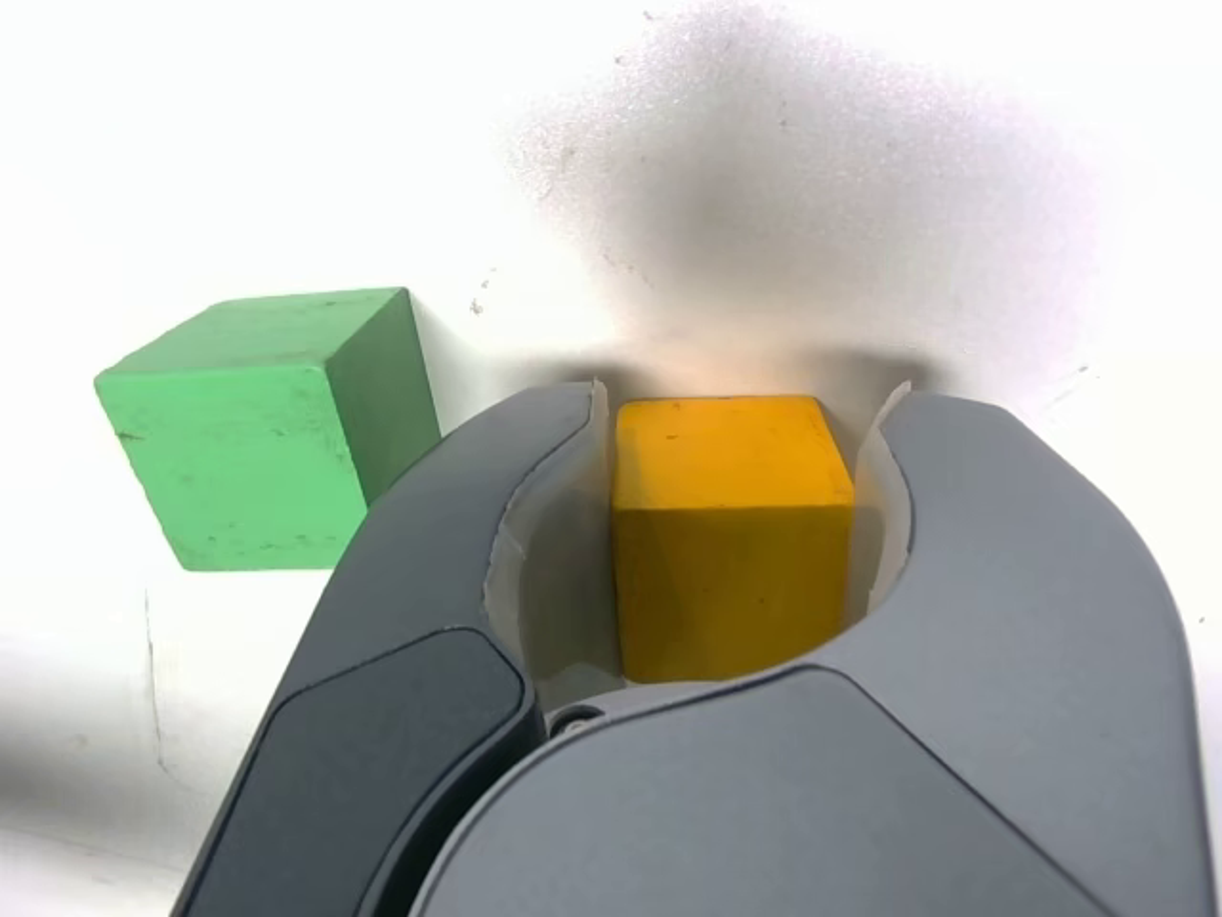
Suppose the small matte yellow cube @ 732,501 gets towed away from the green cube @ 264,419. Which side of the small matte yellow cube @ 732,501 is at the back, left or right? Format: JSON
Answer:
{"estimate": "left"}
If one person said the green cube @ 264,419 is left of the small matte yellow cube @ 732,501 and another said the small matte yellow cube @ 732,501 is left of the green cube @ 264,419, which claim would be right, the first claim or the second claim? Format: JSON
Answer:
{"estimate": "the first claim"}
